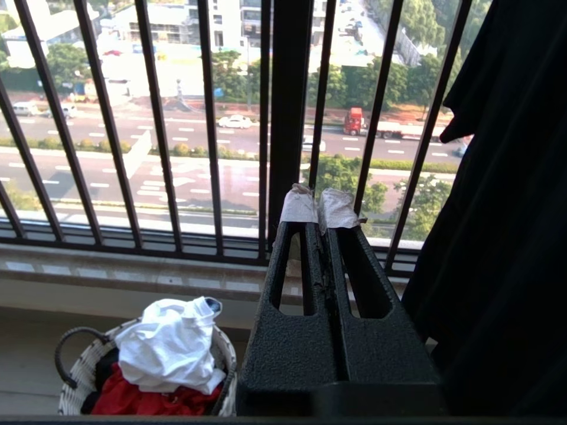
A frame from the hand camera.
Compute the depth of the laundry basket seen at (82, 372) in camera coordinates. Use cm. 89.0 cm
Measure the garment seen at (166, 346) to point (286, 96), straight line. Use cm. 60.4 cm
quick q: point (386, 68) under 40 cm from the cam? nope
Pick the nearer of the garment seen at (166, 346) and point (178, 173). the garment seen at (166, 346)
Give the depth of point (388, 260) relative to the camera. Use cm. 113.2 cm
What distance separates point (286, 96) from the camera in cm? 87.0 cm
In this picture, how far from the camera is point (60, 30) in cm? 81.7 cm
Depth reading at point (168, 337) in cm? 83.6 cm
